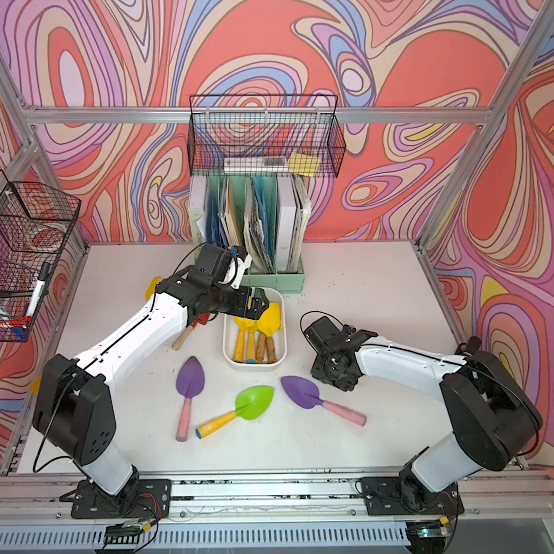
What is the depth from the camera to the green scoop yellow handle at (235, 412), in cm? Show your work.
Opposite edges: (195, 432), (275, 392)
Physical size ≈ 21.6 cm
Apparent size = sqrt((275 - 195)^2 + (432 - 392)^2) = 89 px
Focal length ≈ 360 px
Depth = focal length * physical size / apparent size = 360 * 21.6 / 89 = 87.4 cm
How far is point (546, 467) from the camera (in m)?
0.782
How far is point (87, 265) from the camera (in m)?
1.182
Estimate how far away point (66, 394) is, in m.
0.496
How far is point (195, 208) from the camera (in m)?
0.936
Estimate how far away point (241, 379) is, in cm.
92.6
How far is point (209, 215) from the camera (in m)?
0.968
